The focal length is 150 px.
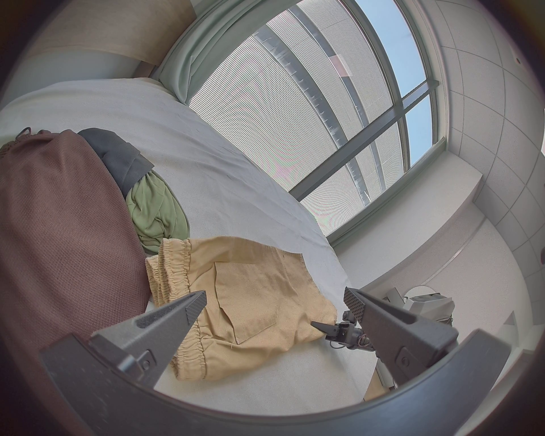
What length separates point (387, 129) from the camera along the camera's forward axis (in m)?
1.165

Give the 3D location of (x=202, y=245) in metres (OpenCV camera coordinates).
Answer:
(-0.086, 0.033, 0.170)

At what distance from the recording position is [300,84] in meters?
0.867

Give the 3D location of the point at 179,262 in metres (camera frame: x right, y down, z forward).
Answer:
(-0.101, 0.048, 0.141)

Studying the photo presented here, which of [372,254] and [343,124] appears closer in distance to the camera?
[343,124]

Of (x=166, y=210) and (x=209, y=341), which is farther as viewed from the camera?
(x=166, y=210)

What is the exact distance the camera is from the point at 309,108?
1.028 meters

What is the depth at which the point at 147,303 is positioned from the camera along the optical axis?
12.3cm

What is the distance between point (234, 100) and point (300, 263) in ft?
3.638

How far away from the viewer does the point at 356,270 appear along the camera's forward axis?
181.5 cm

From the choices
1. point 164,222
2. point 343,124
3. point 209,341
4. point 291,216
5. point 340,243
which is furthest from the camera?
point 340,243

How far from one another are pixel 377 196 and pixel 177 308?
241.8cm

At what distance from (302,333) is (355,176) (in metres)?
1.741

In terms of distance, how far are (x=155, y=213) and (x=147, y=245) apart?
4.8 cm

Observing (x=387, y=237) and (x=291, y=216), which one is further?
(x=387, y=237)

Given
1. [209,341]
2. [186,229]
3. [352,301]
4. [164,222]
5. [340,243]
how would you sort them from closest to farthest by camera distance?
[352,301], [209,341], [164,222], [186,229], [340,243]

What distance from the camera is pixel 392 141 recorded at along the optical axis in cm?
135.5

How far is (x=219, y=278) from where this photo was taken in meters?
0.196

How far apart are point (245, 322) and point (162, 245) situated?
15.0 cm

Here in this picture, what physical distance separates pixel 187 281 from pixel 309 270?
517mm

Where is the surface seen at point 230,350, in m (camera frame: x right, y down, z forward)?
(-0.049, 0.154, 0.133)

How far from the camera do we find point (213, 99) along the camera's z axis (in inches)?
31.33

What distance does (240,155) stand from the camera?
36.70 inches
